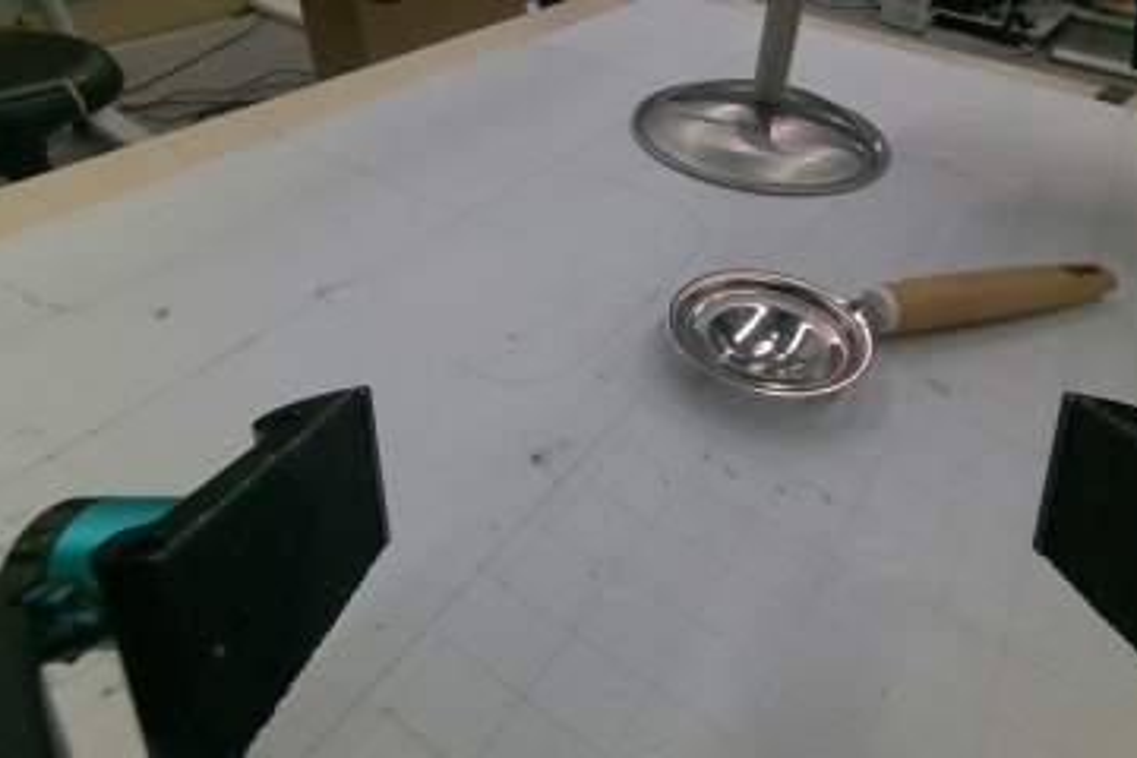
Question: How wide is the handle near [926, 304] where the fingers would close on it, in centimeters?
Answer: 2.0

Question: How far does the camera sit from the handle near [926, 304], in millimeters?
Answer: 257

